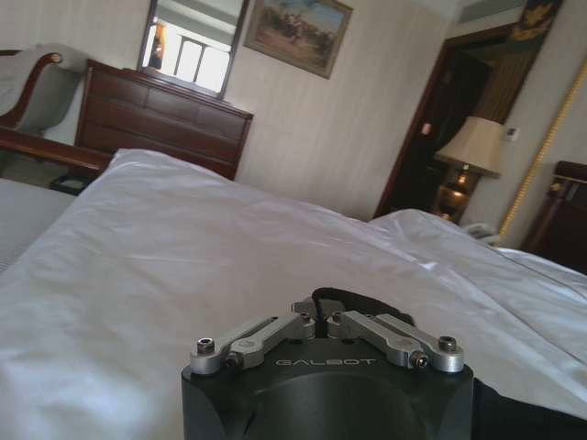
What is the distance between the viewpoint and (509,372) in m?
0.620

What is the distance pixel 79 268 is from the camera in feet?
1.607

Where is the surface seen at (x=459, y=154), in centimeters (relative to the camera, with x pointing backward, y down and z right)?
(-228.6, -44.5, 103.6)

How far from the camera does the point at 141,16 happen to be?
273.3 cm

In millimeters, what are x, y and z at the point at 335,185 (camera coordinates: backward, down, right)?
(-3618, -389, 396)

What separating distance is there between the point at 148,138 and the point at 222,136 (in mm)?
533

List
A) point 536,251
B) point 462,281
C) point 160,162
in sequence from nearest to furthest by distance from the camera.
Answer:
point 462,281 < point 160,162 < point 536,251

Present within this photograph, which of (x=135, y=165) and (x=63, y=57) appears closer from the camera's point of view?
(x=135, y=165)

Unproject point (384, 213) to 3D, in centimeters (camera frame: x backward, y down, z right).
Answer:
(-371.1, -11.8, 91.3)

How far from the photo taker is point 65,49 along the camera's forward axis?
2.179 metres

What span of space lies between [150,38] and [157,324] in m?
2.987

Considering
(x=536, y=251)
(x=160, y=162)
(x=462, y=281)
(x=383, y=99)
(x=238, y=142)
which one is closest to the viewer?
(x=462, y=281)

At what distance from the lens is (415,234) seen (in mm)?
1480

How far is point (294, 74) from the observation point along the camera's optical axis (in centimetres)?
317.8

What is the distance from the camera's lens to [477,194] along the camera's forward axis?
8.390ft

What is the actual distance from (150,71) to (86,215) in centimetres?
260.1

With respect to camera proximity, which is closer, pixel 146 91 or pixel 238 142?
pixel 146 91

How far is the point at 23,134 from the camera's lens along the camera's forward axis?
1198mm

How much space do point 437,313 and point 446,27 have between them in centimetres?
349.5

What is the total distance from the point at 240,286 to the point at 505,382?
45.8 cm

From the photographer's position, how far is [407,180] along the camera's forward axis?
358.4 cm

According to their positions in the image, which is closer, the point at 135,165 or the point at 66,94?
the point at 135,165

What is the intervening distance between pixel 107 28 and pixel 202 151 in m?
1.172
